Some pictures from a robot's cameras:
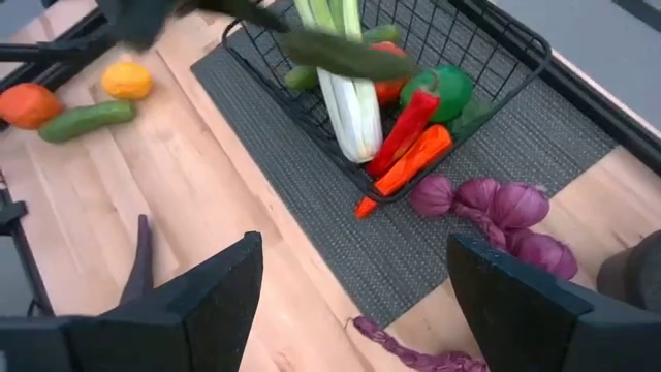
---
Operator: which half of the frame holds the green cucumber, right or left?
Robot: left
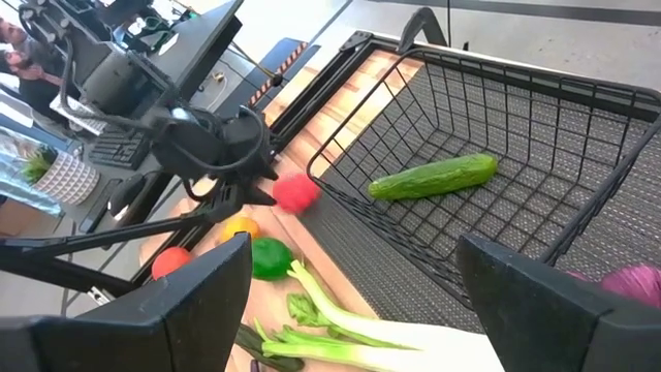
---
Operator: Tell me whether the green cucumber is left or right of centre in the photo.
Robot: right
